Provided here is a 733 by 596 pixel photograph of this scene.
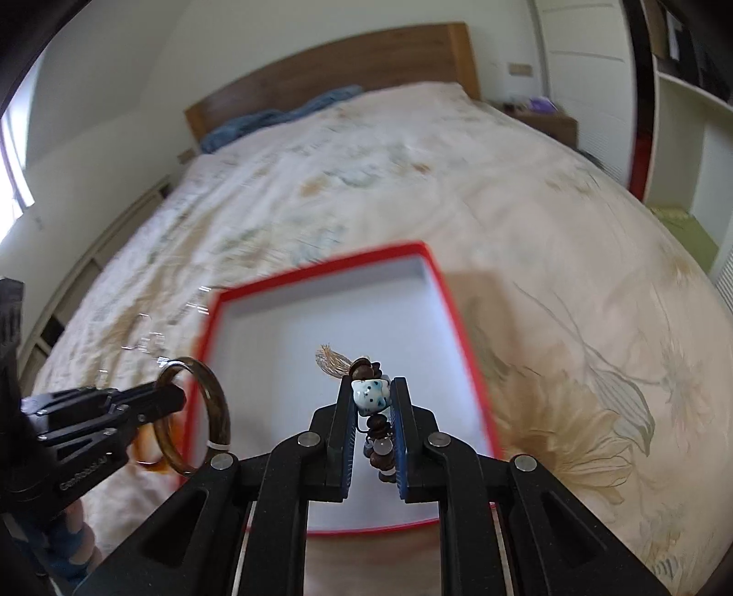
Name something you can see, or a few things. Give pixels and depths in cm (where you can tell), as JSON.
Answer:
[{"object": "white-and-blue bead", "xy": [369, 394], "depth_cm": 10.5}, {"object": "wooden headboard", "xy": [321, 78], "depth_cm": 121.7}, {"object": "bangle", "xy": [216, 394]}, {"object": "box", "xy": [440, 284], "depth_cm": 20.7}]

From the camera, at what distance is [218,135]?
1134mm

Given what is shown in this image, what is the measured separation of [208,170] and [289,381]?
1445 mm

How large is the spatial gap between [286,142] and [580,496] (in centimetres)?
122.8

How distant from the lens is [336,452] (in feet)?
0.237

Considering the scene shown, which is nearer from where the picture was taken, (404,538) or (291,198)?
(404,538)

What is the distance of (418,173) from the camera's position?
0.417 meters

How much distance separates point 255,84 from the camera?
1.207 m

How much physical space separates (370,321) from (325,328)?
4.1 centimetres

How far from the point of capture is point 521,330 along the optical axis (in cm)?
19.3

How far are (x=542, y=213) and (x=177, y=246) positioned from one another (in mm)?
616

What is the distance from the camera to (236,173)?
2.684ft

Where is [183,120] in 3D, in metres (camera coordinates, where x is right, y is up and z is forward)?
(-1.366, 1.381, 1.327)

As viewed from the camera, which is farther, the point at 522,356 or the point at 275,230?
the point at 275,230

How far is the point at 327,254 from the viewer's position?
0.312m

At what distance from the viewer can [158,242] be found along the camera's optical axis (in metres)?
0.575

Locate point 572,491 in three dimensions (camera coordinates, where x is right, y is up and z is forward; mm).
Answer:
(117, -105, 110)

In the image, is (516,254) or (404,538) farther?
(516,254)
